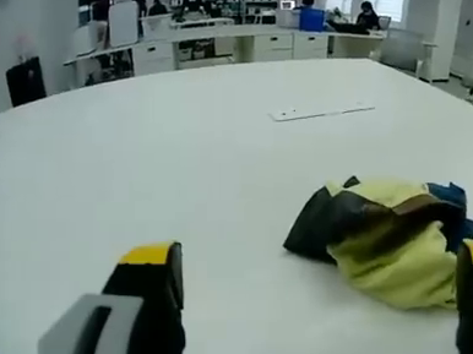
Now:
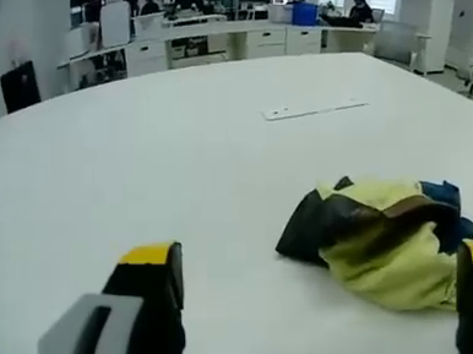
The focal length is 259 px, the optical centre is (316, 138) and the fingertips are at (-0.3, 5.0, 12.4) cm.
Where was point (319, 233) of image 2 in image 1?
[327, 230]
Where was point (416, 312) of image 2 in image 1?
[423, 311]
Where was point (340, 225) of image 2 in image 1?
[349, 221]
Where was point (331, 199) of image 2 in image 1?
[340, 195]
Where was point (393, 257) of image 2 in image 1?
[400, 255]
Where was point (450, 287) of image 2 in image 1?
[453, 286]
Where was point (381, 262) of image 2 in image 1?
[388, 260]
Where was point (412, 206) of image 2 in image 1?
[419, 204]
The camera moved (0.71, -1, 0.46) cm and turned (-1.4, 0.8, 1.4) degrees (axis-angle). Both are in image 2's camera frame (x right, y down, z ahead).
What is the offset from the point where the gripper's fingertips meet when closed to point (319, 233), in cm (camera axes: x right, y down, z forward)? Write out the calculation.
In image 1: (327, 230)
Lens distortion: too large to triangulate
Estimated depth: about 26.6 cm
Right of the camera: about 0.3 cm
Down from the camera: about 10.3 cm
From the fingertips = (right, down, depth) - fingertips = (0.3, 10.3, 26.6) - (-0.3, 5.0, 12.4) = (0.6, 5.3, 14.2) cm
If I closed now, would that point be between the fingertips? no
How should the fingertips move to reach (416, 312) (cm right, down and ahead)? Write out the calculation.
In image 1: (423, 311)
Lens distortion: too large to triangulate
Estimated depth: about 21.8 cm
Right of the camera: about 10.8 cm
Down from the camera: about 19.0 cm
From the fingertips = (right, down, depth) - fingertips = (10.8, 19.0, 21.8) - (-0.3, 5.0, 12.4) = (11.1, 14.0, 9.4) cm
If I closed now, would that point be between the fingertips? no
